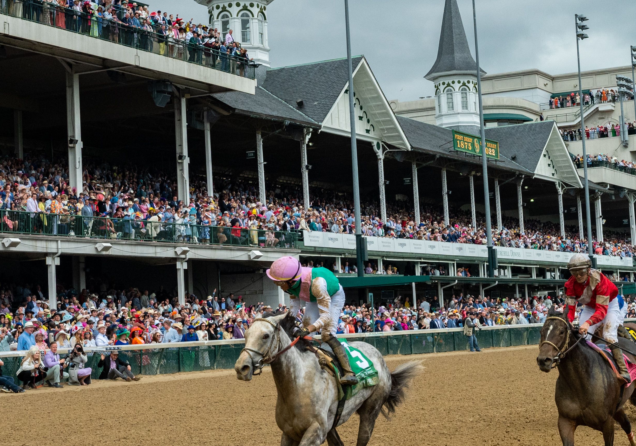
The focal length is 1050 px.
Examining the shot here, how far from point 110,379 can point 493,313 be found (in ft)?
56.4

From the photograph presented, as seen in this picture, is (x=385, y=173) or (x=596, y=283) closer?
(x=596, y=283)

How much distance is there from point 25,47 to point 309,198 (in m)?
16.9

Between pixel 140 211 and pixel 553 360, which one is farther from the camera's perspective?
pixel 140 211

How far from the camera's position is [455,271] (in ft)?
142

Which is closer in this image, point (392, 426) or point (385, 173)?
point (392, 426)

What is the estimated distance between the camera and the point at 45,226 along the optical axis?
25610mm

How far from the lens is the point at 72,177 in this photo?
94.4ft

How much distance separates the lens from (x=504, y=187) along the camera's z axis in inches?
2232

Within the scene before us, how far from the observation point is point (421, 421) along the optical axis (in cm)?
1363

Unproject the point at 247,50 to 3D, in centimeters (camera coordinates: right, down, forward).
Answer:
(-317, -784, 4754)

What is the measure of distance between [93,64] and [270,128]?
794 cm

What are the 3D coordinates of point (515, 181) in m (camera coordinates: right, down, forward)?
(9.87, -2.06, 51.91)

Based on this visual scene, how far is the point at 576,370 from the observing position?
8.34 meters

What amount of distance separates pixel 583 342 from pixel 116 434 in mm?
6709

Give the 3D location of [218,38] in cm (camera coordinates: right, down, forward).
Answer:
(-305, -566, 3217)

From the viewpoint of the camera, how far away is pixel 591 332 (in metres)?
8.92

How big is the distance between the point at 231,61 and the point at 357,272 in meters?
7.98

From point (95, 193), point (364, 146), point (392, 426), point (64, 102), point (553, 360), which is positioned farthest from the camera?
point (364, 146)

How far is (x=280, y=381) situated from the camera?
7642 millimetres

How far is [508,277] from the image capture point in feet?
149

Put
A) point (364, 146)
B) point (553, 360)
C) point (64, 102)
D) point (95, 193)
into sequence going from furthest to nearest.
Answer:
point (364, 146), point (64, 102), point (95, 193), point (553, 360)

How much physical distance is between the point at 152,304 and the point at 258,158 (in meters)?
8.85
